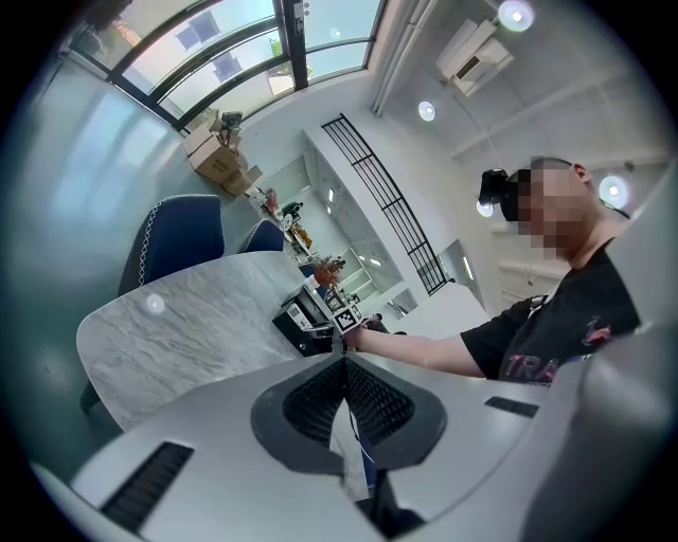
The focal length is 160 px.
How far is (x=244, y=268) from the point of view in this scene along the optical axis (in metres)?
0.475

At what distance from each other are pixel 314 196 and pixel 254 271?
6.203m

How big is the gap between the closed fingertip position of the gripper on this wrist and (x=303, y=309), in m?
0.478

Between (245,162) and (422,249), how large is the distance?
493.0 cm

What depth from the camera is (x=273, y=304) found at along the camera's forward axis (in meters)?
0.513

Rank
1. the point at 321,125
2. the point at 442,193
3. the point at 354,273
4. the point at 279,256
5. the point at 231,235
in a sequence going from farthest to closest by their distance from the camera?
the point at 354,273 → the point at 442,193 → the point at 321,125 → the point at 231,235 → the point at 279,256

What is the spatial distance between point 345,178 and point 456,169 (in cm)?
335.5

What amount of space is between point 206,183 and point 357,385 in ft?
10.682

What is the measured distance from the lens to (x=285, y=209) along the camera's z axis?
5.793m

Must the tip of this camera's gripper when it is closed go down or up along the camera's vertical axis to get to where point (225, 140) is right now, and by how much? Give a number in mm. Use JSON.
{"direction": "up", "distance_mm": 2263}

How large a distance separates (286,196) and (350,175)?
3.061 metres

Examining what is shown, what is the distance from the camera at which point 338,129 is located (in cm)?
344.8

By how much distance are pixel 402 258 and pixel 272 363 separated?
14.284 feet

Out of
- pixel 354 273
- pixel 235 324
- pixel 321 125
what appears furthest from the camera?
pixel 354 273

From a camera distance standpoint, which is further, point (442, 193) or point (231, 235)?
point (442, 193)

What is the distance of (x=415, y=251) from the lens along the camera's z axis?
4233 mm

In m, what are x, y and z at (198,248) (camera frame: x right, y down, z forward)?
(-0.369, -0.063, 0.331)

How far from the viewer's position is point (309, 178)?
5.421 meters

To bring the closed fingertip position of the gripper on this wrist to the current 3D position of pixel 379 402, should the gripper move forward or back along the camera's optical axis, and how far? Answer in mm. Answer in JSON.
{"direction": "back", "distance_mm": 42}

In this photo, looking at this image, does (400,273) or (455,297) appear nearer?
(455,297)

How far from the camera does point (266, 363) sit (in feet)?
1.008

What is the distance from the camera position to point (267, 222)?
77.4cm

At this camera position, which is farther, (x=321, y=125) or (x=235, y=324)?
(x=321, y=125)

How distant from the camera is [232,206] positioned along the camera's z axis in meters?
2.681

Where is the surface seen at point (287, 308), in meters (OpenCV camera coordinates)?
(-0.161, 0.107, 0.456)

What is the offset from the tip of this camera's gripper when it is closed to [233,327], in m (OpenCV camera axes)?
(-0.237, 0.063, 0.182)

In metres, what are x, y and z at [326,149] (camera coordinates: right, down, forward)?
(-0.386, -3.174, 3.535)
